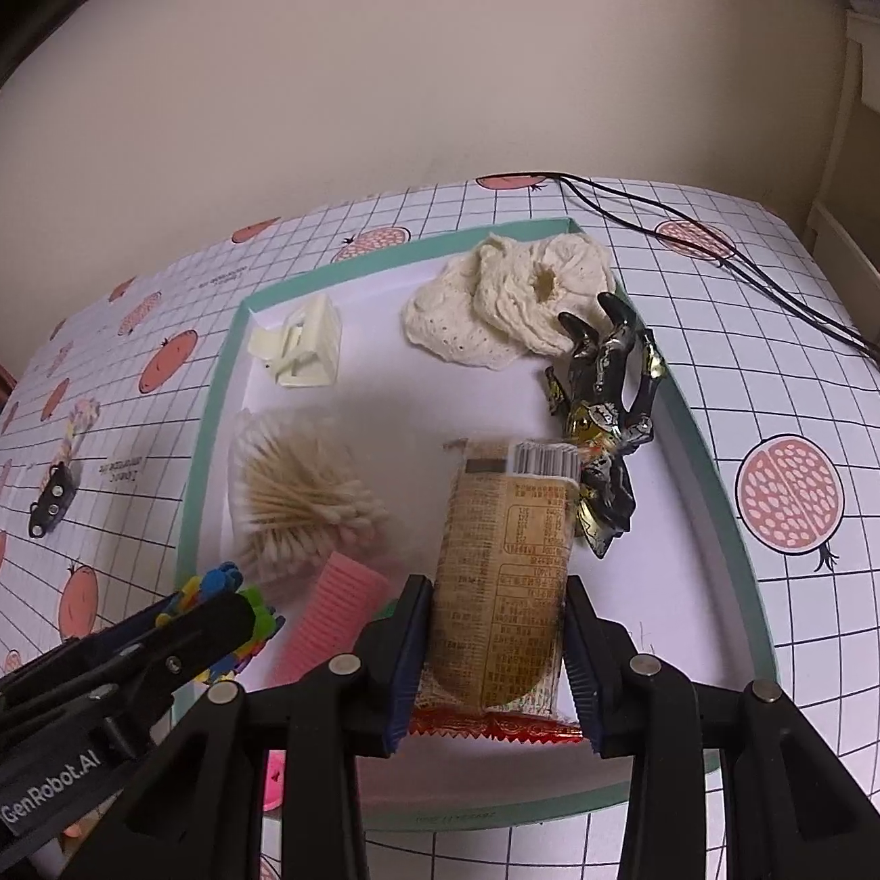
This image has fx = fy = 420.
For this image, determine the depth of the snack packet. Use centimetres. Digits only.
10.7
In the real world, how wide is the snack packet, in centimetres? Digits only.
3.4
